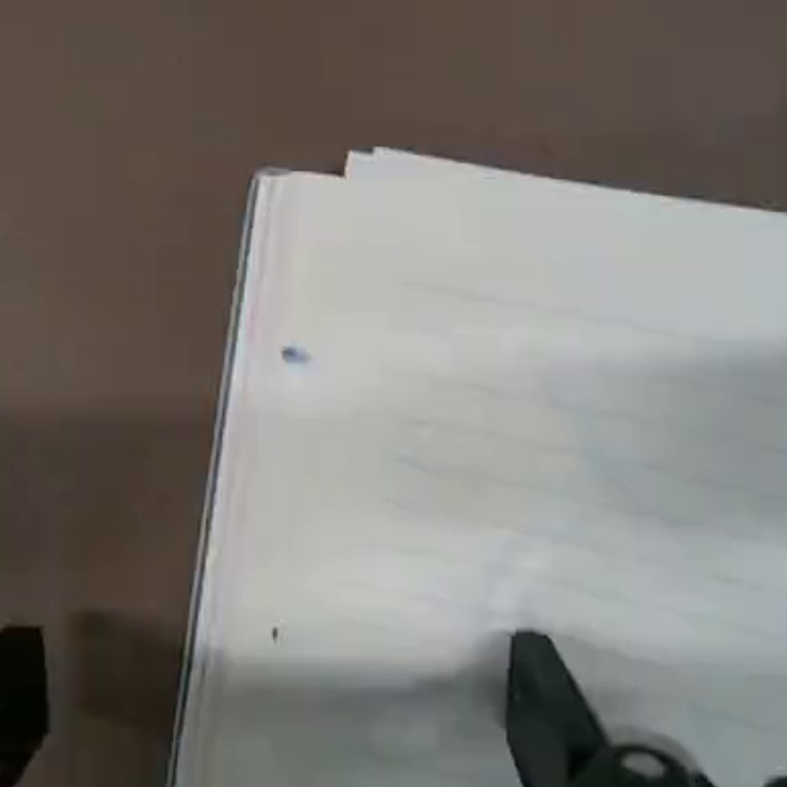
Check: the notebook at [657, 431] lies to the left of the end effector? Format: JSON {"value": false}
